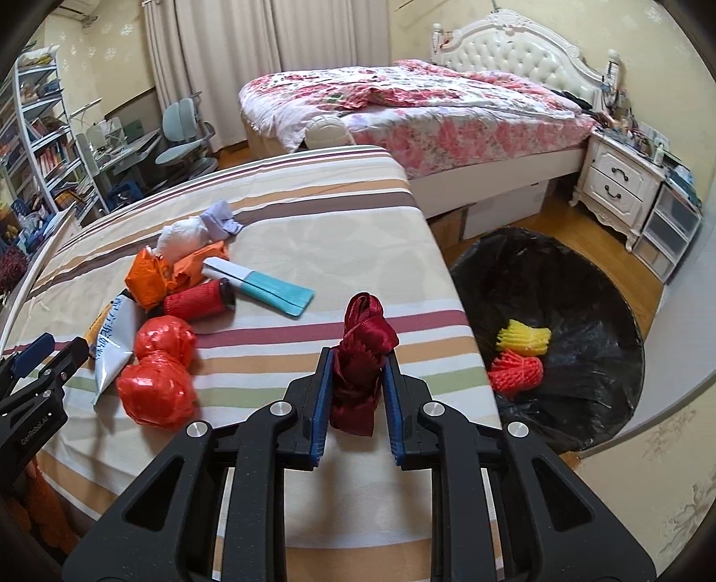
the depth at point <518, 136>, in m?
Estimated at 0.792 meters.
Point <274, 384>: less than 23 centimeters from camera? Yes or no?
Yes
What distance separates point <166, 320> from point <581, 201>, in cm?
Somewhere around 196.6 centimeters.
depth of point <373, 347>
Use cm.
Looks like 10.7 centimeters.
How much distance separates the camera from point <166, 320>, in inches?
5.6 inches from the camera.
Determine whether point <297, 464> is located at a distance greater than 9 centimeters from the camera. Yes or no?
No
